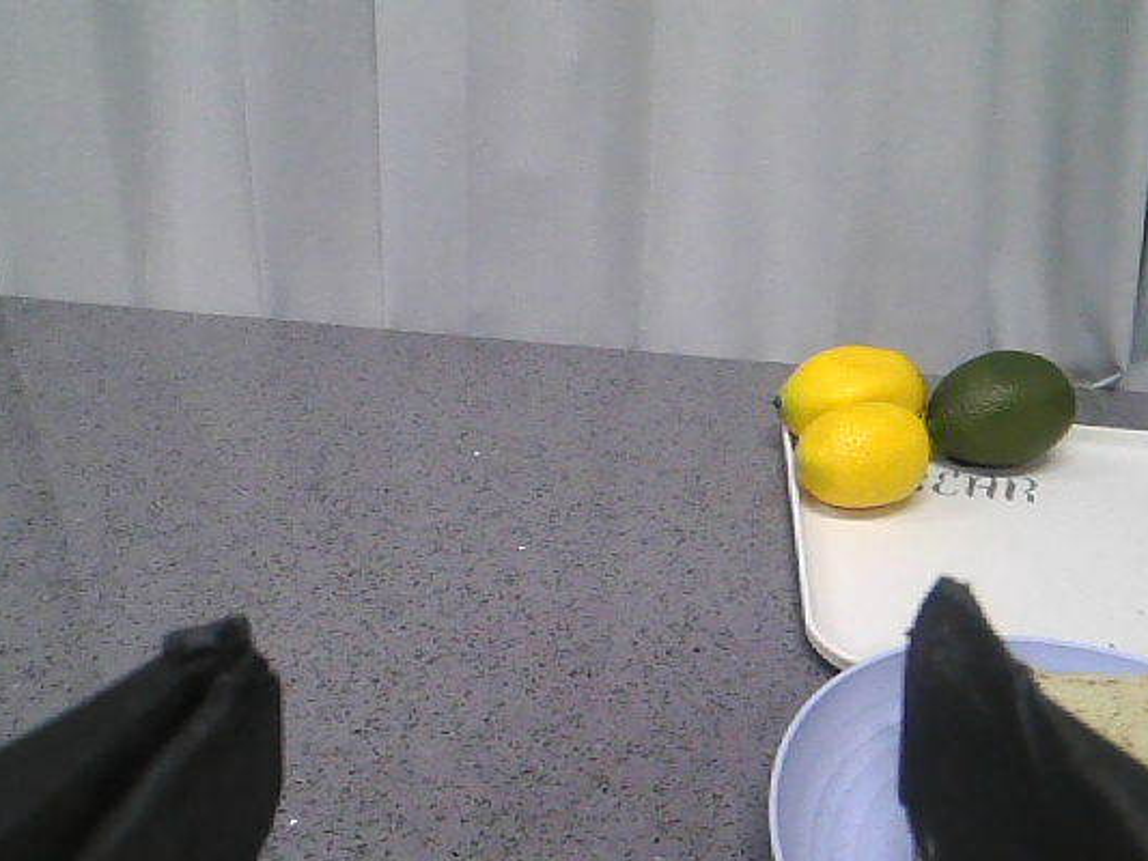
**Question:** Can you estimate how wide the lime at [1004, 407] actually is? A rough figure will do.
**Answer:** The real-world width of the lime at [1004, 407] is close to 78 mm.

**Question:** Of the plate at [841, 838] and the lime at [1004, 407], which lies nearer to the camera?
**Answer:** The nearer to the camera, of the plate at [841, 838] and the lime at [1004, 407], is the plate.

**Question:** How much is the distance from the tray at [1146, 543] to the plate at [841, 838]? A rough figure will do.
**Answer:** The real-world distance between the tray at [1146, 543] and the plate at [841, 838] is approximately 293 mm.

